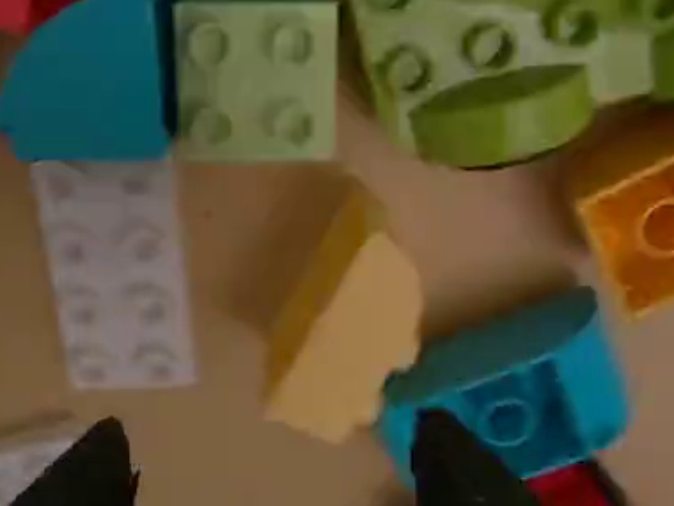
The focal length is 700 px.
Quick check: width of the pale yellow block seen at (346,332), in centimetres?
About 3.1 centimetres.

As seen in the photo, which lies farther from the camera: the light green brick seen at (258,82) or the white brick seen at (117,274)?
The white brick.

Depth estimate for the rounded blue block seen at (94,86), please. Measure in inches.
About 5.1 inches.

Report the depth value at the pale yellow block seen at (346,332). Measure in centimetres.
About 14.4 centimetres.

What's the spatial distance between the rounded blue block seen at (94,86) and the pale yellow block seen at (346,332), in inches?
About 2.8 inches.

